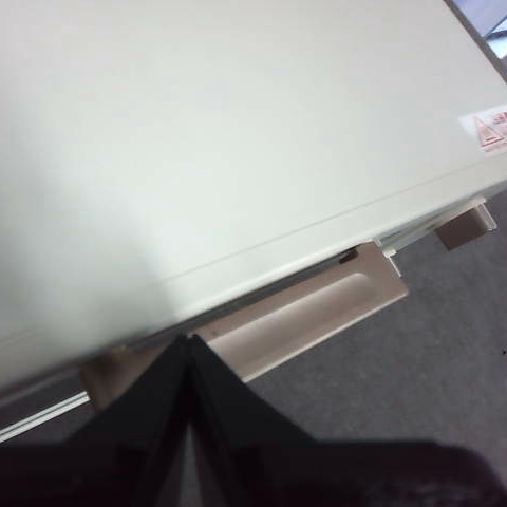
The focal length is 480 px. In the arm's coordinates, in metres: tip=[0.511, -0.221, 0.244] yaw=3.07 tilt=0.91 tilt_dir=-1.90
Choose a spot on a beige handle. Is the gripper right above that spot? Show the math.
Beige handle: at (306, 317)
Where the gripper would land: (169, 388)
Offset right in the picture ≈ 0.053 m
Offset up in the picture ≈ 0.031 m
Picture right, in the arm's axes = (cos(yaw), sin(yaw)) = (cos(3.07), sin(3.07)) = (-0.997, 0.072)
Picture up, in the arm's axes = (-sin(yaw), cos(yaw)) = (-0.072, -0.997)
Move = offset right × picture right + offset up × picture up = 0.053 × (-0.997, 0.072) + 0.031 × (-0.072, -0.997) = (-0.055, -0.027) m
New position = tip + move = (0.511, -0.221) + (-0.055, -0.027) = (0.456, -0.248) m
Distance to move = √((-0.055)² + (-0.027)²) = 0.061 m
Lined up (within 0.02 m)? 0.061 ≥ 0.02, so no
